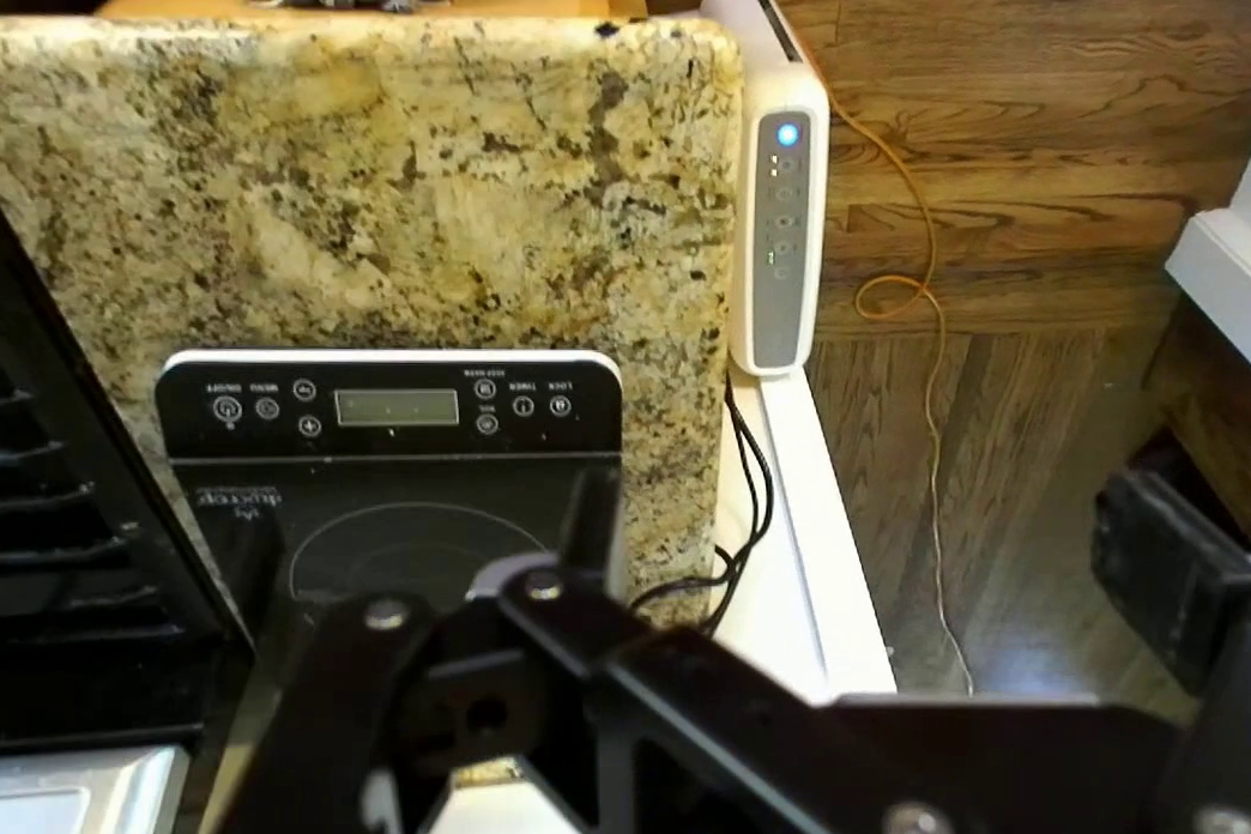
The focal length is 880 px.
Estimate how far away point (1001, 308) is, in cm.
181.0
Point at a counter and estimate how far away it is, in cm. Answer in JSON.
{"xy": [447, 228], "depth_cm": 54.2}
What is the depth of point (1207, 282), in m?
1.668
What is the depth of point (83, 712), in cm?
71.9
